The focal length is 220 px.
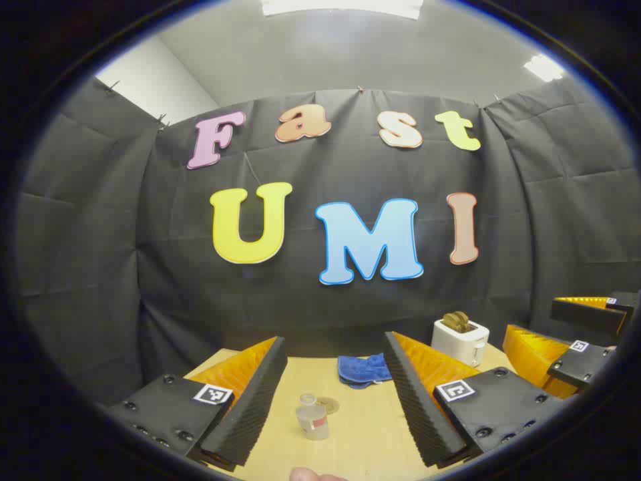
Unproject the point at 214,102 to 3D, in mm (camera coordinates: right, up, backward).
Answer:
(-1110, 1611, -1547)

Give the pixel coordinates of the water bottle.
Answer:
(312, 418)

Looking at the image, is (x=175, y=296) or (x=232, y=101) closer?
(x=175, y=296)

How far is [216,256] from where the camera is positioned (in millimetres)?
771

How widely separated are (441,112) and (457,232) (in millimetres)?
720

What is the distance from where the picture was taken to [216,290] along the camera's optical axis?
0.76 meters

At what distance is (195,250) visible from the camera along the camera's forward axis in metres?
0.78

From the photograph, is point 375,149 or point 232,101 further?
point 232,101

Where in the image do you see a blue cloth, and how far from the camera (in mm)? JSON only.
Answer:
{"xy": [362, 369], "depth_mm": 584}

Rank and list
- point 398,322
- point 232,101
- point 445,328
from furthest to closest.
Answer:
point 232,101 > point 398,322 > point 445,328

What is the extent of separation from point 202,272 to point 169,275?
0.651ft

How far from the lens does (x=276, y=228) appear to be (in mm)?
775

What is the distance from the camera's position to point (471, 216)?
700 mm

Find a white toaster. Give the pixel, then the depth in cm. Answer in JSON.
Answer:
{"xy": [461, 339], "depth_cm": 48.5}

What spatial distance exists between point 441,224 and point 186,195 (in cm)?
110.8

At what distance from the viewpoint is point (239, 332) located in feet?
2.45

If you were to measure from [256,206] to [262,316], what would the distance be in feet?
1.60

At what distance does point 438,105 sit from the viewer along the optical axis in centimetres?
77.8

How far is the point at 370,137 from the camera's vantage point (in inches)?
31.75

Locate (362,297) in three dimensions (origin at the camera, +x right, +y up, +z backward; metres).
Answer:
(0.153, -0.236, -0.739)
